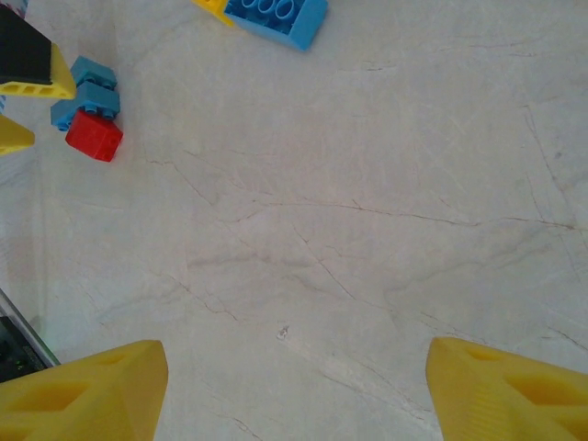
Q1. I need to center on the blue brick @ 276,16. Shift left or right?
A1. From the hand's current position, the blue brick @ 276,16 is to the left.

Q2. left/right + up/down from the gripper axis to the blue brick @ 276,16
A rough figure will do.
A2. The alignment correction needed for the blue brick @ 276,16 in the gripper frame is 1 centimeter left and 9 centimeters up.

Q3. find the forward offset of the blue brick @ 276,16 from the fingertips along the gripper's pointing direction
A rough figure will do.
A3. The gripper's remaining advance to be level with the blue brick @ 276,16 is 20 centimeters.

